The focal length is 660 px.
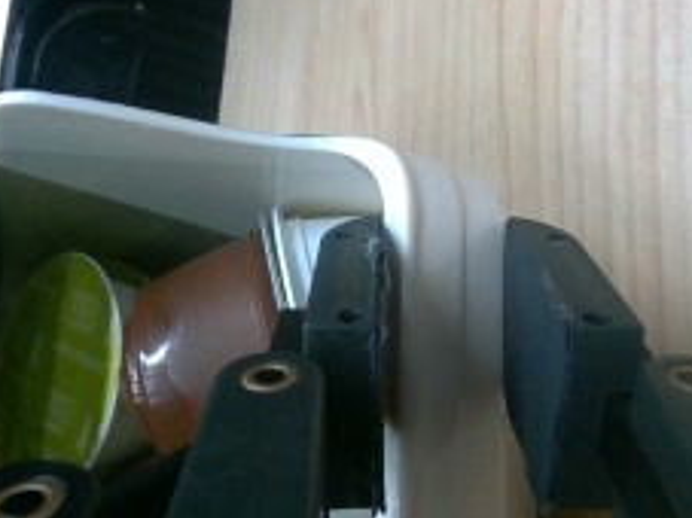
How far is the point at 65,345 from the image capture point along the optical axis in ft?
0.449

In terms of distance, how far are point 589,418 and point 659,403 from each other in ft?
0.038

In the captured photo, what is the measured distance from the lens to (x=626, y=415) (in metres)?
0.070

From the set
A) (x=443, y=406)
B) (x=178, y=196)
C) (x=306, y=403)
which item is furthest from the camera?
(x=178, y=196)

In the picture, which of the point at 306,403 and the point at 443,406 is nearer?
the point at 306,403

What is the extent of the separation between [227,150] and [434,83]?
0.453 ft

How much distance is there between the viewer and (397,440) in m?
0.084

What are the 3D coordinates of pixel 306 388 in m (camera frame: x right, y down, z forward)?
(-0.004, 0.013, 0.068)

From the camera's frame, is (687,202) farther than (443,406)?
Yes

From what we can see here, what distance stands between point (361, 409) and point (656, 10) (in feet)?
0.374

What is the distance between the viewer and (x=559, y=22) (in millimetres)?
166

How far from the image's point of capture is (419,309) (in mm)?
90

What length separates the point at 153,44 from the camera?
0.950m

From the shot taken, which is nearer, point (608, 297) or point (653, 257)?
point (608, 297)

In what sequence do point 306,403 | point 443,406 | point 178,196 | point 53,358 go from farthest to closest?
point 53,358
point 178,196
point 443,406
point 306,403

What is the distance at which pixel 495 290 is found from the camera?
0.099 m

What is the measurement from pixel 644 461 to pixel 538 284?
26 millimetres

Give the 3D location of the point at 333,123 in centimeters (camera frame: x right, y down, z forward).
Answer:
(-0.5, -6.1, 29.9)

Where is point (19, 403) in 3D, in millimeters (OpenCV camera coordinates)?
(-70, 31, 146)

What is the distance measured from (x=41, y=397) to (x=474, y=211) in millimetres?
98

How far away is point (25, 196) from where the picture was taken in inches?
4.70

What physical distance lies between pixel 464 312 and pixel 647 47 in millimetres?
84

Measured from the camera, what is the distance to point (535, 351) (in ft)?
0.270
